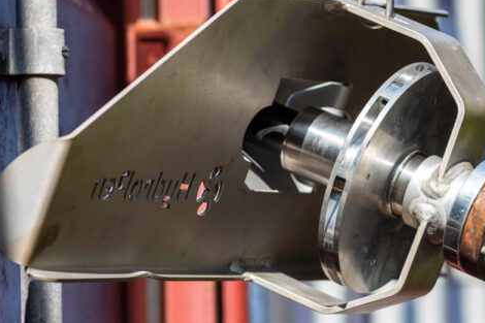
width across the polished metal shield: 0.21 m
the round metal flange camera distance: 1.37 m
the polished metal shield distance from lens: 1.44 m
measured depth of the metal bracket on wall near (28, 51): 1.50 m
